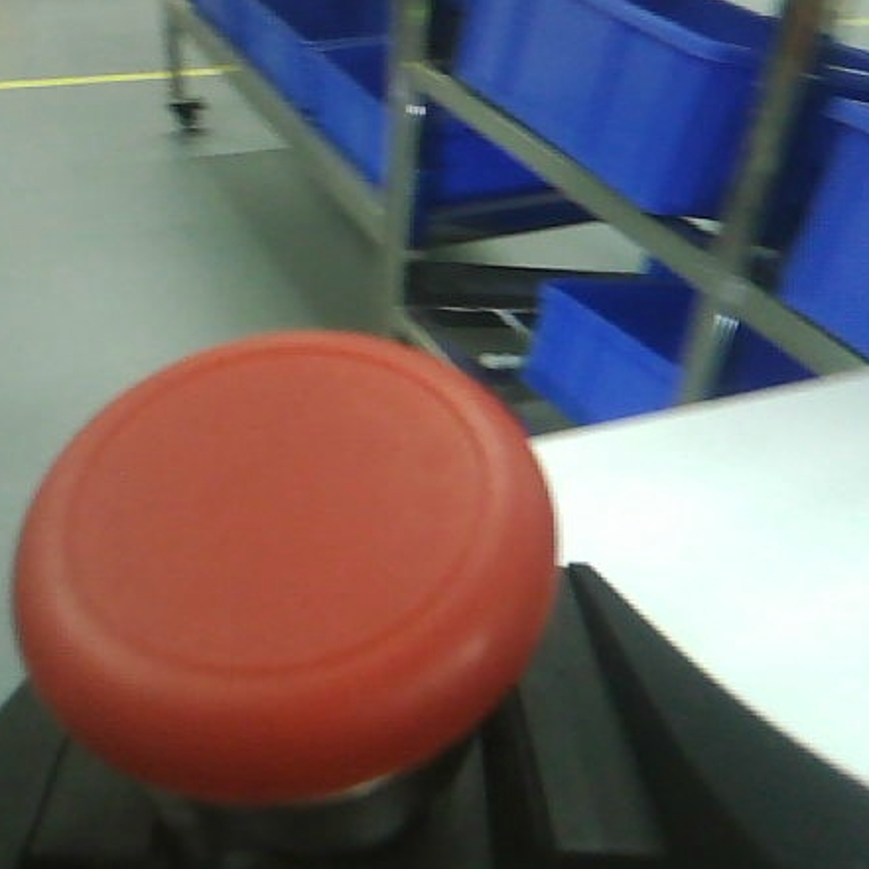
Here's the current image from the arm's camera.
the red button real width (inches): 1.6
